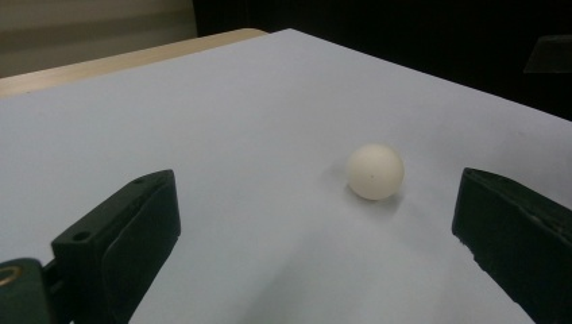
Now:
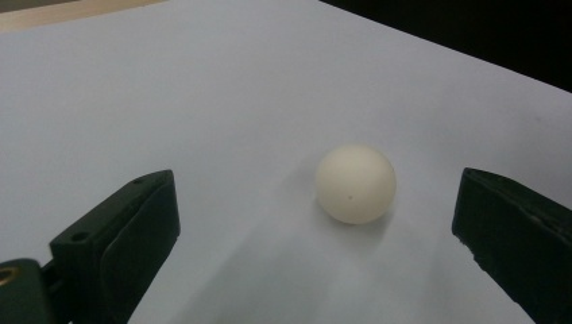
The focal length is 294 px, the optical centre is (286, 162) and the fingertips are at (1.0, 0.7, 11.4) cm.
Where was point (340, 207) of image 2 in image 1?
[364, 185]
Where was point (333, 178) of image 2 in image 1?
[360, 164]
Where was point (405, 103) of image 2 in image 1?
[412, 120]
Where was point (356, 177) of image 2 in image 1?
[377, 163]
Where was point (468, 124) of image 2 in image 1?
[464, 136]
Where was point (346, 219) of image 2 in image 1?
[368, 195]
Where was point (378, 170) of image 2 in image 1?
[393, 160]
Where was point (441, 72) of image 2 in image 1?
[440, 97]
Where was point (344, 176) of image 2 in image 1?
[368, 162]
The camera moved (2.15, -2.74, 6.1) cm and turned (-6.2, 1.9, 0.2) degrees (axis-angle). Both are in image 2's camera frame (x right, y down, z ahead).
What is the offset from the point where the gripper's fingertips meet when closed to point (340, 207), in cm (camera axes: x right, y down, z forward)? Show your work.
Same point in image 1: (364, 185)
Lens distortion: small
With the camera's turn undone = (364, 185) rotated by (6.2, -1.9, -0.2) degrees = (353, 153)
Parallax in y = 153 − 207 = -54 px
Pixels from centre = 153 − 162 = -9 px
Depth = (focal length × move down − pixels from centre × move ahead) / parallax = (294 × (-2.74) − (-9) × 6.1) / (-54) = (-805.56 − (-54.9)) / (-54) = -750.66 / (-54) = 13.9 cm
Right of the camera = (x − centre x) × depth / focal length = (340 − 286) × 13.9 / 294 = 2.6 cm
Down from the camera = (y − centre y) × depth / focal length = (207 − 162) × 13.9 / 294 = 2.1 cm
From the fingertips = (right, down, depth) − fingertips = (2.6, 2.1, 13.9) − (1.0, 0.7, 11.4) = (1.6, 1.4, 2.5) cm
Between the fingers? no
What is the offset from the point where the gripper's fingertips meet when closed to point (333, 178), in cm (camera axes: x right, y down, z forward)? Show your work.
Same point in image 1: (360, 164)
Lens distortion: small
With the camera's turn undone = (360, 164) rotated by (6.2, -1.9, -0.2) degrees = (350, 132)
Parallax in y = 132 − 178 = -46 px
Pixels from centre = 132 − 162 = -30 px
Depth = (focal length × move down − pixels from centre × move ahead) / parallax = (294 × (-2.74) − (-30) × 6.1) / (-46) = (-805.56 − (-183)) / (-46) = -622.56 / (-46) = 13.5 cm
Right of the camera = (x − centre x) × depth / focal length = (333 − 286) × 13.5 / 294 = 2.2 cm
Down from the camera = (y − centre y) × depth / focal length = (178 − 162) × 13.5 / 294 = 0.7 cm
From the fingertips = (right, down, depth) − fingertips = (2.2, 0.7, 13.5) − (1.0, 0.7, 11.4) = (1.2, 0.0, 2.1) cm
Between the fingers? no
